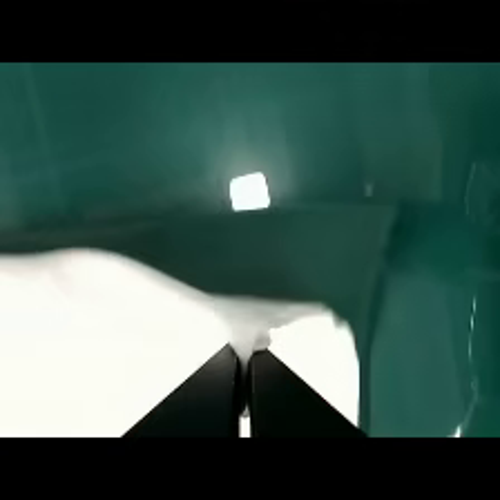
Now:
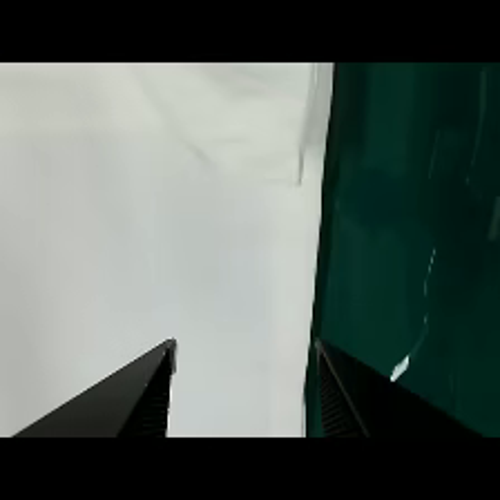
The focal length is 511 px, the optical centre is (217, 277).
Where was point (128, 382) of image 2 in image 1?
on the gripper
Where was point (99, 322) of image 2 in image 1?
out of view
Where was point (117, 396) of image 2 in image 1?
on the gripper
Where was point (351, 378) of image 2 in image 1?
on the gripper
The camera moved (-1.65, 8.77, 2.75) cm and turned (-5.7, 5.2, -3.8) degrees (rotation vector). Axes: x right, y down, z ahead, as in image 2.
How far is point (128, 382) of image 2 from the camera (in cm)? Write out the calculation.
In image 1: it moves with the camera, so can't triangulate
Depth ≈ 13.0 cm
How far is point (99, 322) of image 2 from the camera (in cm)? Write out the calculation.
In image 1: out of view, so can't triangulate
Depth ≈ 33.7 cm
